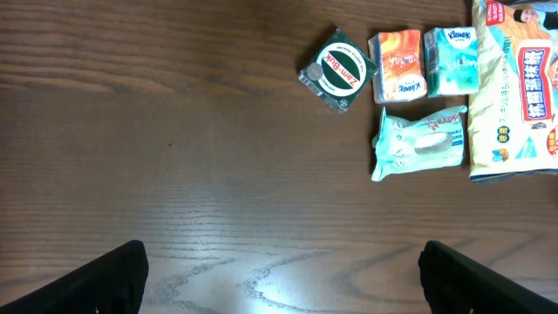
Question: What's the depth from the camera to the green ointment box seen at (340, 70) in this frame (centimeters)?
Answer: About 29.6 centimeters.

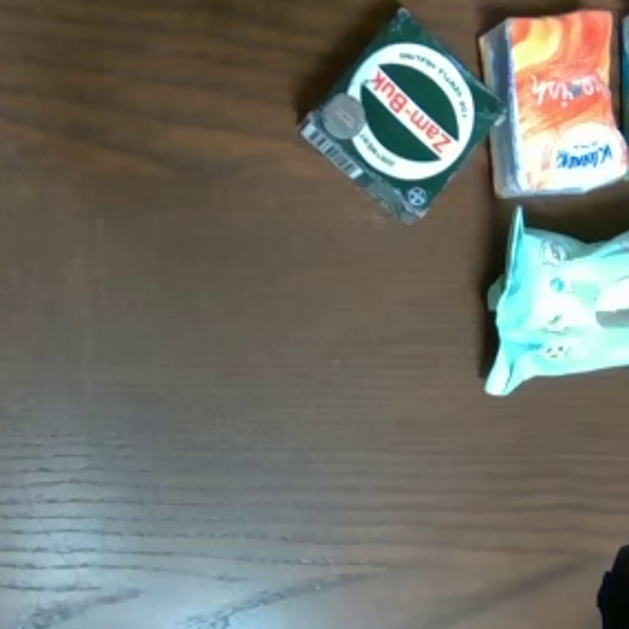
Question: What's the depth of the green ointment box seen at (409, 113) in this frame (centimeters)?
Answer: About 29.5 centimeters.

